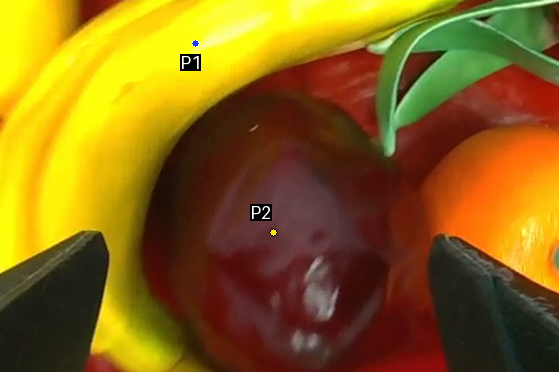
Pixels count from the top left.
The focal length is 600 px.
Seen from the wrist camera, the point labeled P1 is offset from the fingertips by 1.7 cm left.
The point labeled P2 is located 0.6 cm from the end effector's fingertips.
